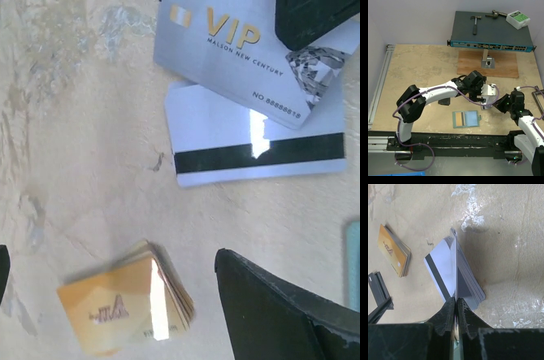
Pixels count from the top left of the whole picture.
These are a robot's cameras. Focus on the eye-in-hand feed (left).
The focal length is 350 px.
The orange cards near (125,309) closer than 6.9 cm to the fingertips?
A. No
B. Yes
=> A. No
